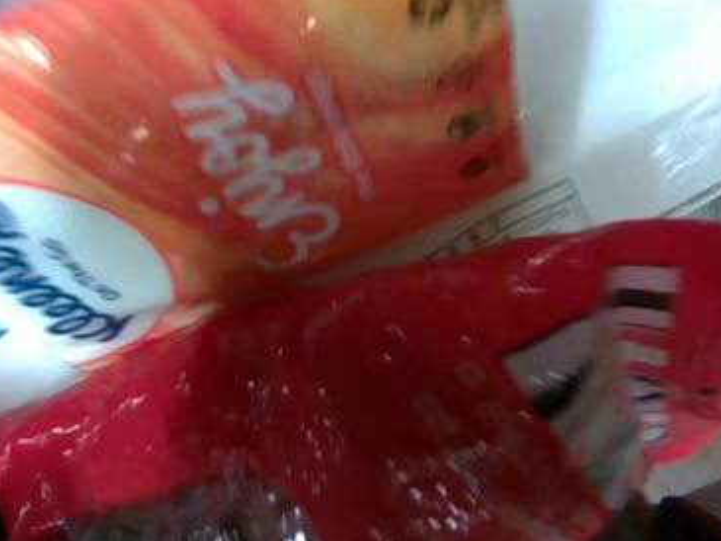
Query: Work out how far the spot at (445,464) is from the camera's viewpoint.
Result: Roughly 9.7 centimeters from the viewpoint.
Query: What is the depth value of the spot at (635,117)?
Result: Around 10.7 centimeters.
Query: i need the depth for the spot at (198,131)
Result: Somewhere near 8.9 centimeters.
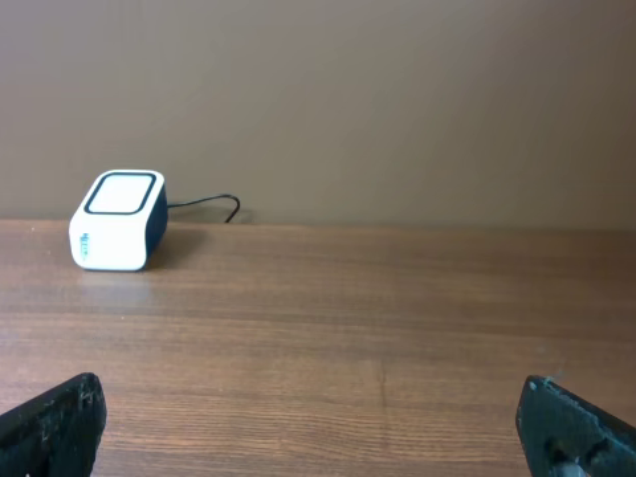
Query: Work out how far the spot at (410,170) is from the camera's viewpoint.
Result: Roughly 61.0 centimeters from the viewpoint.
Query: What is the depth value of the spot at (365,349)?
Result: Around 38.9 centimeters.
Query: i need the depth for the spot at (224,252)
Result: Somewhere near 54.7 centimeters.
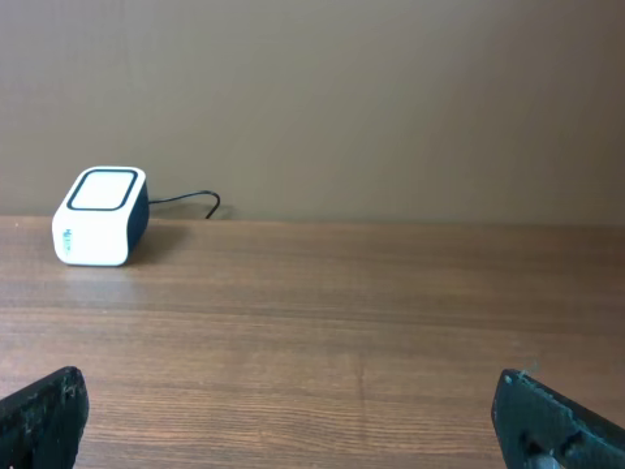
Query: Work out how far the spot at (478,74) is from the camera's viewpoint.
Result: Roughly 56.5 centimeters from the viewpoint.
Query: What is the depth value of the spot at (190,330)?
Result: Around 39.4 centimeters.
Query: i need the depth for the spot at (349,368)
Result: Somewhere near 36.1 centimeters.
